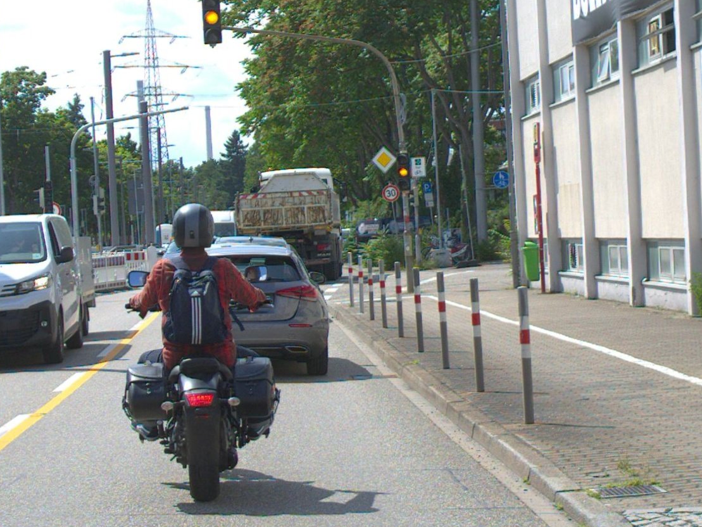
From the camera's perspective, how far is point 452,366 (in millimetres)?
22325

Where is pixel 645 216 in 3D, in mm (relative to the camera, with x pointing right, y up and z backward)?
(4394, 698, -32593)

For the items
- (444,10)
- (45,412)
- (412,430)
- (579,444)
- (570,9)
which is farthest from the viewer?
(444,10)

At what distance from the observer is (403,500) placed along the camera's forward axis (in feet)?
39.4

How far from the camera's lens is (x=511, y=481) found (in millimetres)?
13100

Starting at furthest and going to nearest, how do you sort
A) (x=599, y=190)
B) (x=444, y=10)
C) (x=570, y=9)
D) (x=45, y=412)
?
(x=444, y=10)
(x=570, y=9)
(x=599, y=190)
(x=45, y=412)

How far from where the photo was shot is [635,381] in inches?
740

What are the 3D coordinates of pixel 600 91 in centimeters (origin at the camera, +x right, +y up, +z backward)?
(418, 286, -3655)

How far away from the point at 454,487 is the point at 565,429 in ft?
8.49

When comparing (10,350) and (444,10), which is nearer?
(10,350)

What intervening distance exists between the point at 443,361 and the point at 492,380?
3.11 m

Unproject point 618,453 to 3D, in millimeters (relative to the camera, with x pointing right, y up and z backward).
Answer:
(1635, -1153, -13370)

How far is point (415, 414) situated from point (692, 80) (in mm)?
12459

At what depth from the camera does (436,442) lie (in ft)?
51.2

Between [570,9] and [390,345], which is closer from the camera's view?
[390,345]

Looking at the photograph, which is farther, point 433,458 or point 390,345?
point 390,345

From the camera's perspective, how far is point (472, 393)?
18.9 metres

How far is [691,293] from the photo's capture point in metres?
30.0

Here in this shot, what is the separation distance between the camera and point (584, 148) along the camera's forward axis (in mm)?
39241

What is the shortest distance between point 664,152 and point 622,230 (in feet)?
13.4

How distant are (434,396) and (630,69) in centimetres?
1518

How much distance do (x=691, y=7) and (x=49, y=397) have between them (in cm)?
1115

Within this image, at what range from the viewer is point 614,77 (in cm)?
3636
